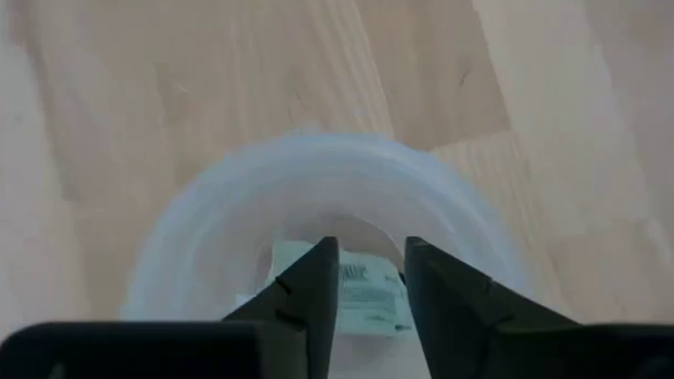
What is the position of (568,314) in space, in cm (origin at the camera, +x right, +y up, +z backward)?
(10.3, -5.5, -15.4)

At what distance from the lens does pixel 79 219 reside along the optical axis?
0.163 m

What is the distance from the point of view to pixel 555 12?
162mm

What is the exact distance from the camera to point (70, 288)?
161 millimetres

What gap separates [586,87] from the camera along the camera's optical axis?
160 mm

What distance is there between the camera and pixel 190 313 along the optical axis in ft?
0.506

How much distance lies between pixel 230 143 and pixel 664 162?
0.198m

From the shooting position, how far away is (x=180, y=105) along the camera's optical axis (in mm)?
163

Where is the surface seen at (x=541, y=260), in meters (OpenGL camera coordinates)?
(0.091, -0.032, -0.155)

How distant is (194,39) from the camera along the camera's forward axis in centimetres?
16.3

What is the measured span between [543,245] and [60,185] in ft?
0.741

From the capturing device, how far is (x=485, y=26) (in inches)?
6.40

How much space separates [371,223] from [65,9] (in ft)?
0.578

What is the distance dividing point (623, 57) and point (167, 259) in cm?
22.9

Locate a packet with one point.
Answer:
(367, 295)
